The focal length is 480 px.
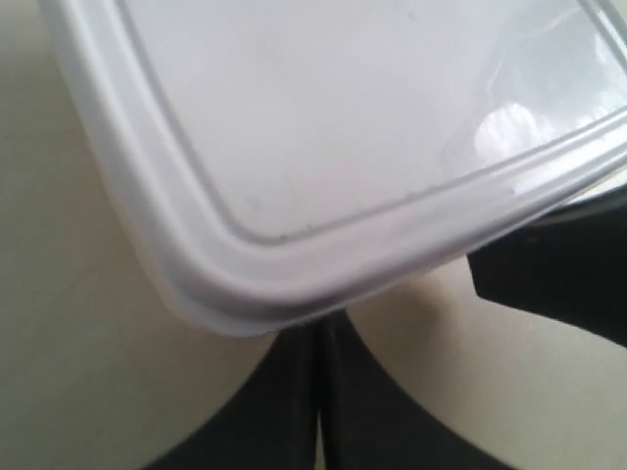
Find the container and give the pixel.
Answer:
(323, 128)

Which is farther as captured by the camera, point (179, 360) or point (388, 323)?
point (388, 323)

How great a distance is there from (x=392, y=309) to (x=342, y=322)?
3.14 inches

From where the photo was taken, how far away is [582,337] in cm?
20.5

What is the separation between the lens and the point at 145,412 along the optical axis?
140 millimetres

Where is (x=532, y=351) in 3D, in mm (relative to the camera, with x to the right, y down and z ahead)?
(88, 55, 194)

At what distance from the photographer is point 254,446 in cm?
6.3

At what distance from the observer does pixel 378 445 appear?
0.063 m

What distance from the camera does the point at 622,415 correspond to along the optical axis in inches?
7.73

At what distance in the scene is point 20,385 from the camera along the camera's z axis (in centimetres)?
13.2

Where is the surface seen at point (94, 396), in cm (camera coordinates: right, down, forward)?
(-6.1, 5.2, 13.7)

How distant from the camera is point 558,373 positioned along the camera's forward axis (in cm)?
19.4

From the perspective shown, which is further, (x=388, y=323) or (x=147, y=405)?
(x=388, y=323)

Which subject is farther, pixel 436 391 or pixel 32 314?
pixel 436 391

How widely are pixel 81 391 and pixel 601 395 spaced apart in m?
0.192

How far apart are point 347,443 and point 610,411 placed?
7.14 inches

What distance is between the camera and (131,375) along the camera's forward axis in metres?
0.142

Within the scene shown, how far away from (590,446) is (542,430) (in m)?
0.023
